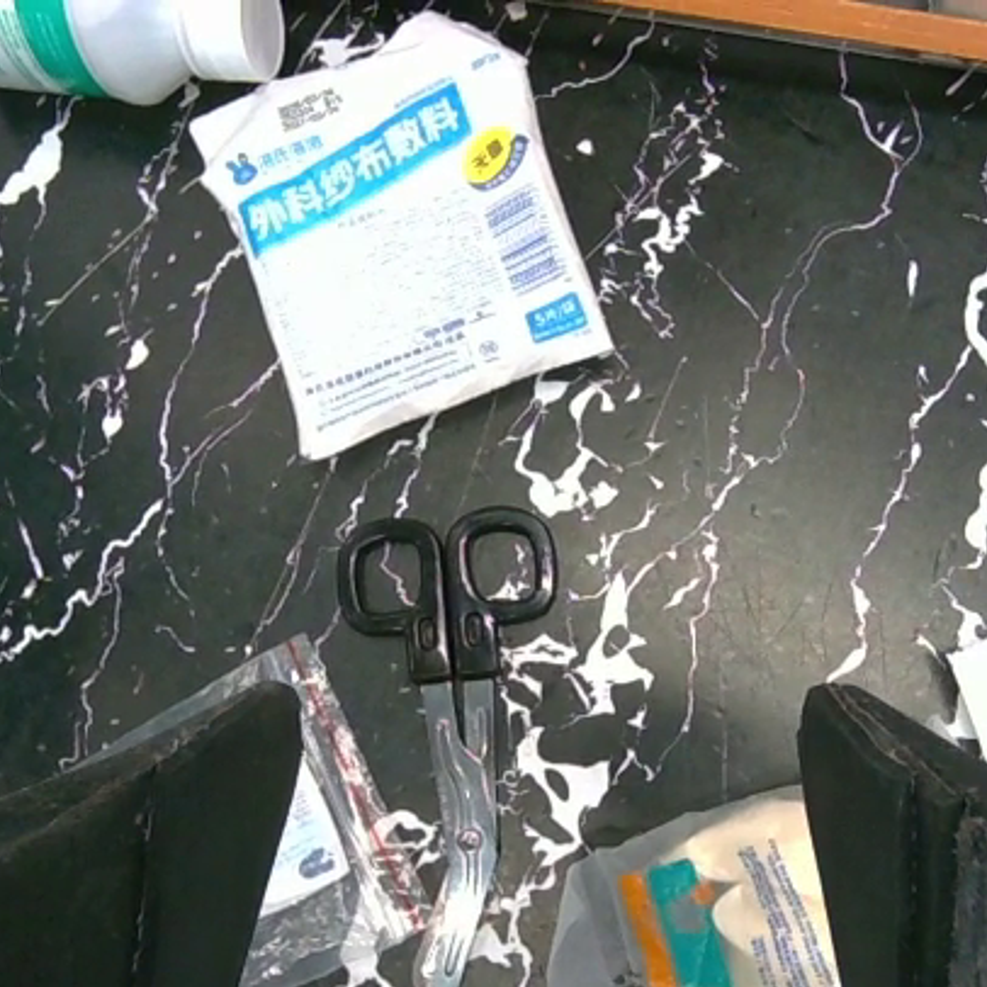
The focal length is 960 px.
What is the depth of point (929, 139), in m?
0.273
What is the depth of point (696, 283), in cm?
27.4
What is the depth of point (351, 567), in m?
0.269
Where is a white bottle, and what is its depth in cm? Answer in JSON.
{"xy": [130, 49], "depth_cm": 25.6}
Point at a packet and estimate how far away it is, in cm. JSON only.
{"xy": [385, 183], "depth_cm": 26.6}
